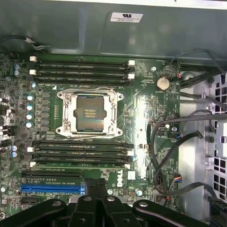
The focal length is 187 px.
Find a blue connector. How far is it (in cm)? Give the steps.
Location: (51, 188)
Opposite edges: (20, 188), (80, 189)
Size in the image = √((80 - 20)² + (189 - 188)²) = 60 px
Real size ≈ 9.3 cm
Distance = focal length · real size / size in the image = 187 · 9.3 / 60 = 29.0 cm
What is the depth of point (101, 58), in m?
0.297
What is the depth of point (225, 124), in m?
0.220
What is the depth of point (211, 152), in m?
0.313
